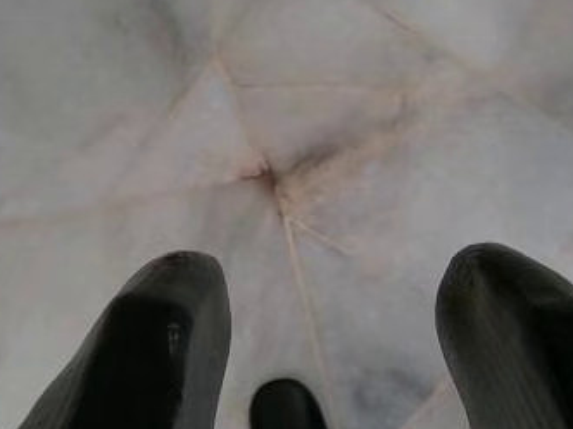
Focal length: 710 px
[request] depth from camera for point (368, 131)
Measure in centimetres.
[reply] Maybe 71.1 cm.
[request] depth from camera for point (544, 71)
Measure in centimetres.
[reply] Maybe 73.3 cm.
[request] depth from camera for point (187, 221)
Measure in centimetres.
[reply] Maybe 68.9 cm.
